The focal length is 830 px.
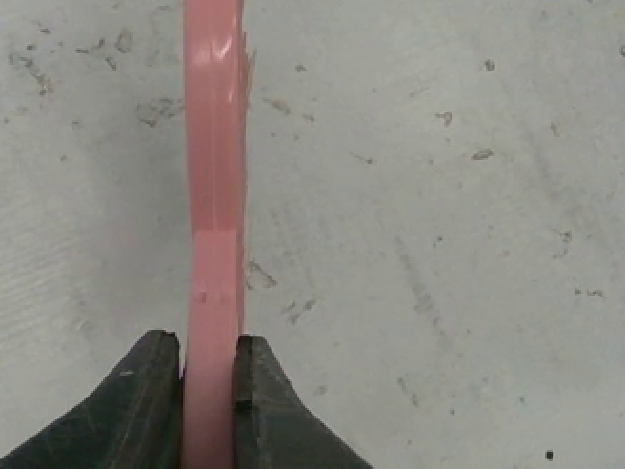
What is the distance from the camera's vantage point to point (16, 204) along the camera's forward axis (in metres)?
0.309

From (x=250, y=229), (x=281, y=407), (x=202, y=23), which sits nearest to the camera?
(x=281, y=407)

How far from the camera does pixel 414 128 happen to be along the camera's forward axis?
0.376 metres

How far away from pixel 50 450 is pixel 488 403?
29.5 centimetres

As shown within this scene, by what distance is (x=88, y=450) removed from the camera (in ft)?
0.288

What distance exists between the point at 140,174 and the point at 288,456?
25.4 centimetres

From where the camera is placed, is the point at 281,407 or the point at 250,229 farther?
the point at 250,229

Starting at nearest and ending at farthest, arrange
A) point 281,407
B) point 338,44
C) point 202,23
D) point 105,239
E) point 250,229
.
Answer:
point 281,407 < point 202,23 < point 105,239 < point 250,229 < point 338,44

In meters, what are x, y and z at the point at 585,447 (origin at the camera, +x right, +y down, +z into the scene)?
(0.119, 0.093, 0.371)

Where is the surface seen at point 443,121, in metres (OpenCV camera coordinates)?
(0.058, -0.051, 0.382)

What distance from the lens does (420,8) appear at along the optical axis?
0.390 metres

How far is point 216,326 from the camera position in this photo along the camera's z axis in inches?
5.26

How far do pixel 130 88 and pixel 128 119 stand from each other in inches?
0.52

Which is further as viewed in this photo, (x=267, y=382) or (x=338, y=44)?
(x=338, y=44)

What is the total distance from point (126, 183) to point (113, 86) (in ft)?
0.135

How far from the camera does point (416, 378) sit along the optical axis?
1.150 ft

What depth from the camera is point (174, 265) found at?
0.325 metres

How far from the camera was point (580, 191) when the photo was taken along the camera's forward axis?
399 mm

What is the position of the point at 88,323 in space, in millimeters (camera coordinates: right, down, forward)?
(-86, 34, 309)

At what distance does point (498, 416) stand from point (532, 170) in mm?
114

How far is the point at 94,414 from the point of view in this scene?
100 mm

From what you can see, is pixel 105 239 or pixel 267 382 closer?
pixel 267 382

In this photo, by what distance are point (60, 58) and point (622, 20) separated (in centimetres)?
27.7
